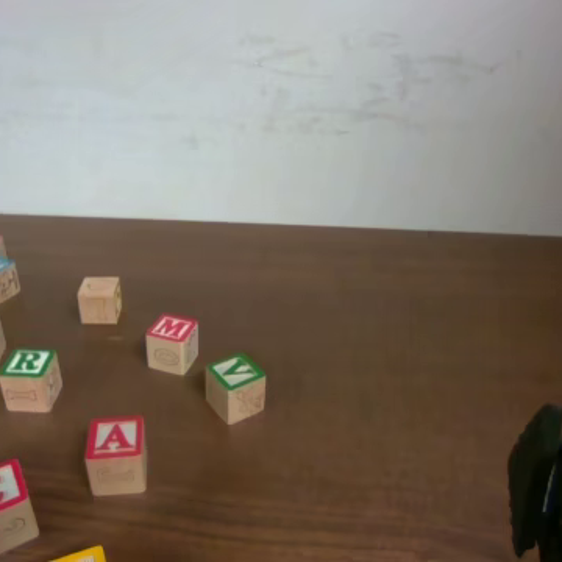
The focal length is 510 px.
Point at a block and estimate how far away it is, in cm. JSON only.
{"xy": [114, 444], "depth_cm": 28.0}
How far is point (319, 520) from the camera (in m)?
0.273
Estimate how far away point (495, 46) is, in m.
0.507
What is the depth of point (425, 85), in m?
0.531
